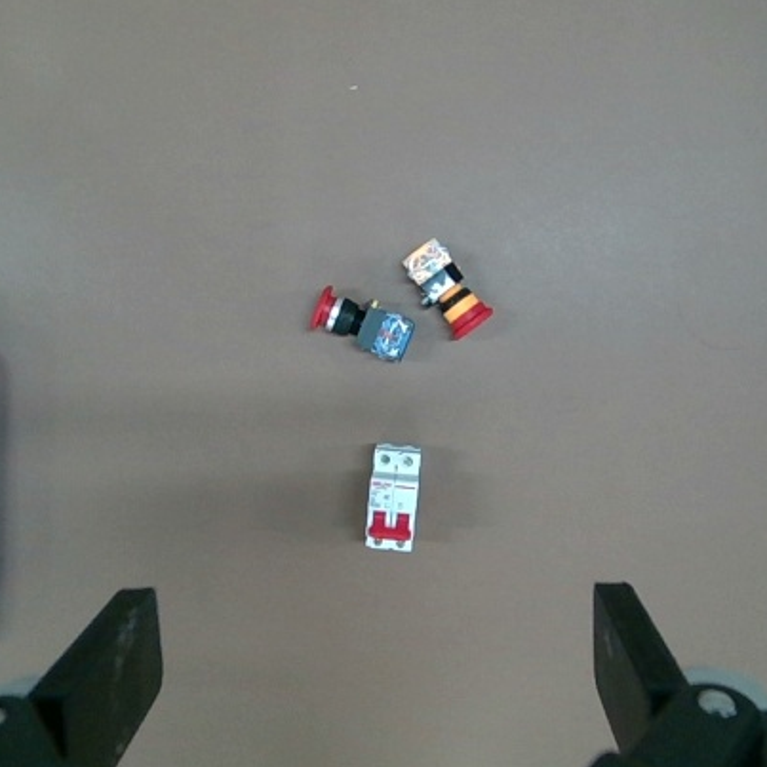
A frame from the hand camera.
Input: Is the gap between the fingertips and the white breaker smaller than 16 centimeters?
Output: No
